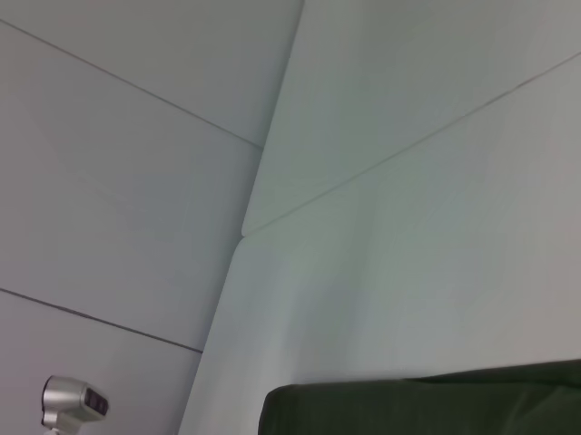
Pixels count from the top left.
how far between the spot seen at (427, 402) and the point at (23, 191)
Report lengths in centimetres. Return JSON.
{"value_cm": 69.2}
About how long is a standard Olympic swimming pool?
50 metres
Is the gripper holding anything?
No gripper is visible in the photo, and nothing can be seen being held.
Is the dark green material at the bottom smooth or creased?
It has some folds or creases toward the right side.
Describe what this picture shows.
Pale, smooth panels with thin seams meet at a slanted corner, with a small silver-white fixture at the lower left and a dark green fabric-like item at the lower right.
